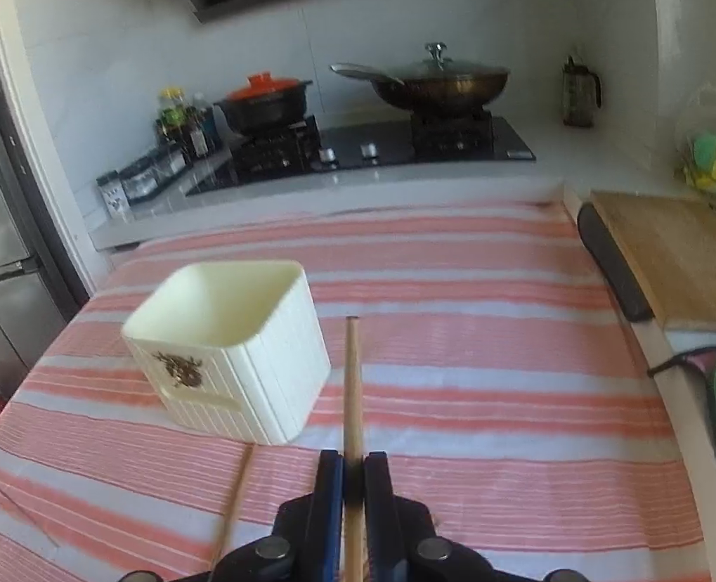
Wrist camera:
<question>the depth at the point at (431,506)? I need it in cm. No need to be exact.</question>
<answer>30 centimeters</answer>
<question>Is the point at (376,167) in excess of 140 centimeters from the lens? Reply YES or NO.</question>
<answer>NO</answer>
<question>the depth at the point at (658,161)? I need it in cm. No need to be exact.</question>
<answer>68 centimeters</answer>
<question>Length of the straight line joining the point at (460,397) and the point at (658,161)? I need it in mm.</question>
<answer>687 millimeters</answer>
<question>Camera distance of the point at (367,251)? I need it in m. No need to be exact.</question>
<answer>0.65 meters</answer>
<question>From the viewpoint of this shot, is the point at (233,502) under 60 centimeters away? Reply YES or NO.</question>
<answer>YES</answer>
